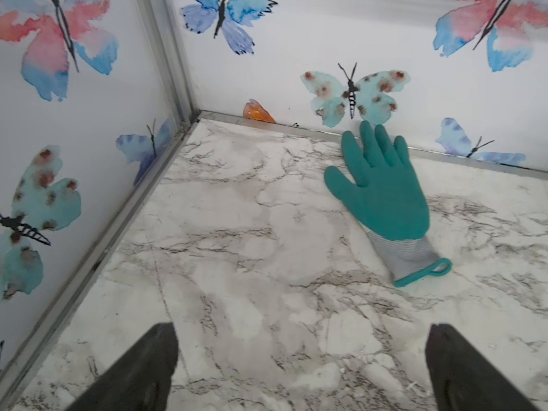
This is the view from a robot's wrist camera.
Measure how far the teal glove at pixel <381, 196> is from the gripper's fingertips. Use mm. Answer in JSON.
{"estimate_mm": 301}

